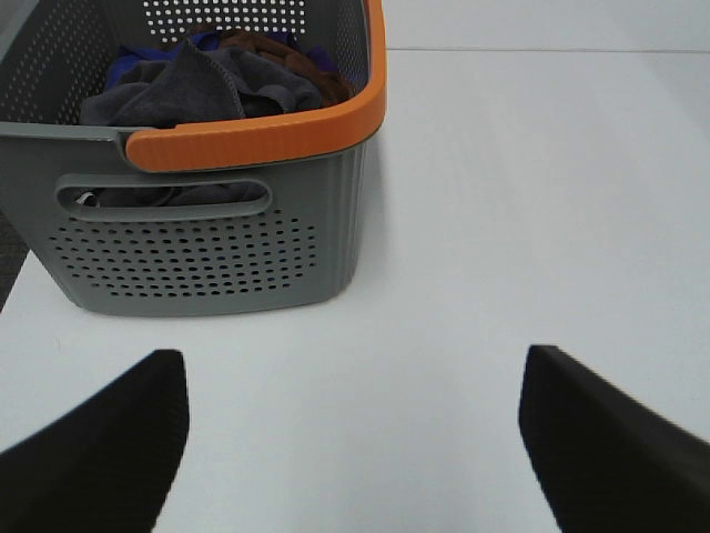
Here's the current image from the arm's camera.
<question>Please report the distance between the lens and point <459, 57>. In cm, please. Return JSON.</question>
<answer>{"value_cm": 69.8}</answer>
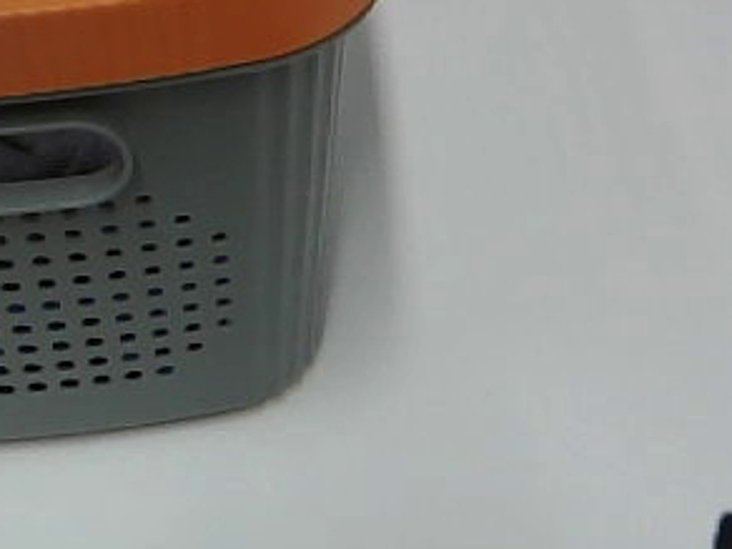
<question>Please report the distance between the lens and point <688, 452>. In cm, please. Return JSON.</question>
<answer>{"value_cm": 43.7}</answer>
